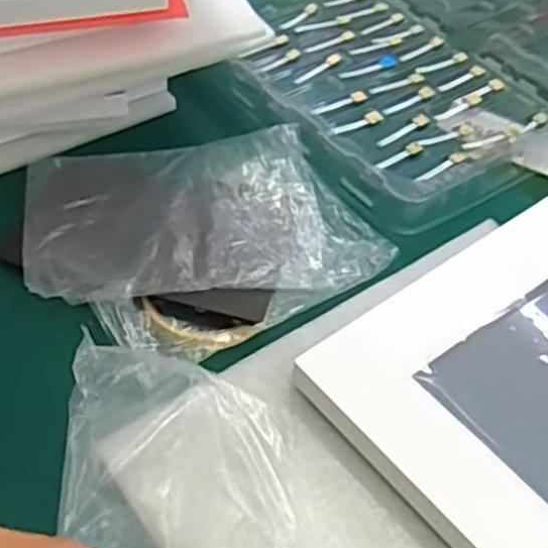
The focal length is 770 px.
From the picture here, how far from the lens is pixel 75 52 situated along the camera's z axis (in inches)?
20.09

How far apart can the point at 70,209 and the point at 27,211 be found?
0.097 ft

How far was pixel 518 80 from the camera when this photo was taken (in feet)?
2.315

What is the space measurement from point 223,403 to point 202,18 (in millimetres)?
267

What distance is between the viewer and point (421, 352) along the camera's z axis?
46.3cm

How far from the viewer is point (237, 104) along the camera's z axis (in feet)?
2.105

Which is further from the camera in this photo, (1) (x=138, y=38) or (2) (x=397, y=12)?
(2) (x=397, y=12)

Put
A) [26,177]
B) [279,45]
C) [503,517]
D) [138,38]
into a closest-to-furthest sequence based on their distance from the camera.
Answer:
[503,517]
[138,38]
[26,177]
[279,45]

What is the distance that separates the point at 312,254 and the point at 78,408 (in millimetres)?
220

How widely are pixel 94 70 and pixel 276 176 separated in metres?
0.146

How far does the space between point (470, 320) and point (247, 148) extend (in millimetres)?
215

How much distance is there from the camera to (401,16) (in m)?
0.759

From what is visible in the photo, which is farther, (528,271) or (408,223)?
(408,223)

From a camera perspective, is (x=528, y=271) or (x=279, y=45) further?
(x=279, y=45)

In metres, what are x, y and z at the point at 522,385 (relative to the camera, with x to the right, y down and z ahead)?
(0.146, 0.066, 0.456)

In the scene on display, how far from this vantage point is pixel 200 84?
2.129 ft

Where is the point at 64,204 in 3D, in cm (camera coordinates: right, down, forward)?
(-15.2, -5.0, 55.2)

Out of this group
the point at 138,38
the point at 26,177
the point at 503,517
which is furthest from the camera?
the point at 26,177

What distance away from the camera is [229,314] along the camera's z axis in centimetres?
48.8

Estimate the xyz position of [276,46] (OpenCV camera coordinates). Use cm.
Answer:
(0.1, -20.1, 70.4)

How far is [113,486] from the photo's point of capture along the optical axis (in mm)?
360

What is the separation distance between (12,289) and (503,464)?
0.337 meters

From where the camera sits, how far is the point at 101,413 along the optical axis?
0.368 meters
